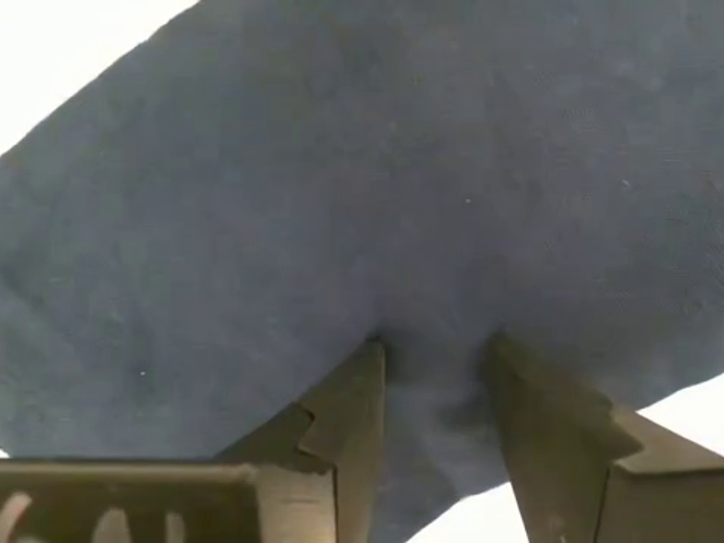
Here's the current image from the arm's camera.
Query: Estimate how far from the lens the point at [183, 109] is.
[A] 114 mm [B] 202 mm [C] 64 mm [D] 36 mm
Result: A
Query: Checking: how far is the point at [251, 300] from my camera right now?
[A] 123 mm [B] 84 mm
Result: A
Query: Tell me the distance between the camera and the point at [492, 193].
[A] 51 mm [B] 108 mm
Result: B
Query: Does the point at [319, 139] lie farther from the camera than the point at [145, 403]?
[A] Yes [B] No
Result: B
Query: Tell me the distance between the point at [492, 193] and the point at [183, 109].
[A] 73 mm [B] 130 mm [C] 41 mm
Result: A
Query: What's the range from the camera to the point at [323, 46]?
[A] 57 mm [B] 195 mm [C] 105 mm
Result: C
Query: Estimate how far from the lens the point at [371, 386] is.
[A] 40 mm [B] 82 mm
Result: B
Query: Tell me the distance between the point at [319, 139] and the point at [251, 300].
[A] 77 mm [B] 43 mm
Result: B
